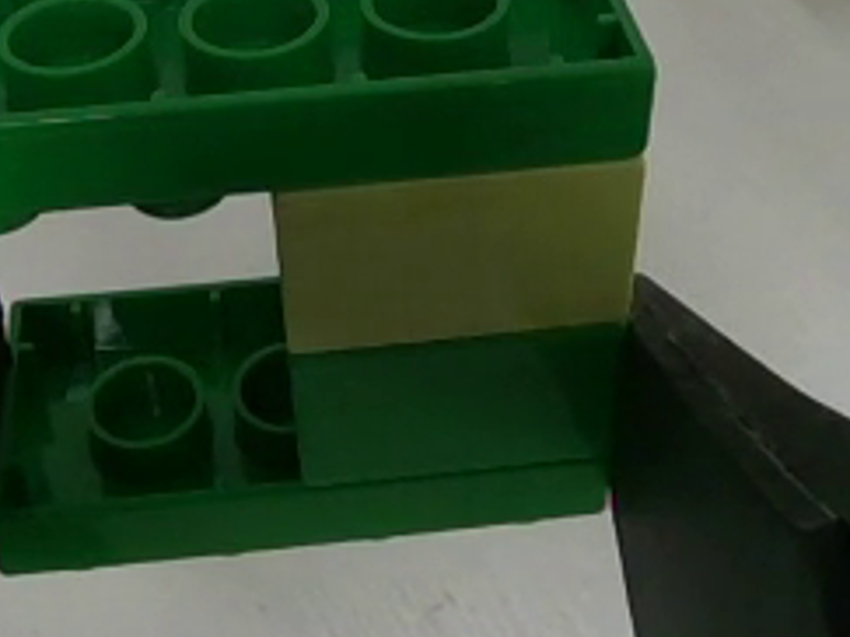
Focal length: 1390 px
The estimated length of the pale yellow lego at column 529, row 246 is 1.2 inches.
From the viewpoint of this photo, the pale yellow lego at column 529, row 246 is 4.7 inches away.
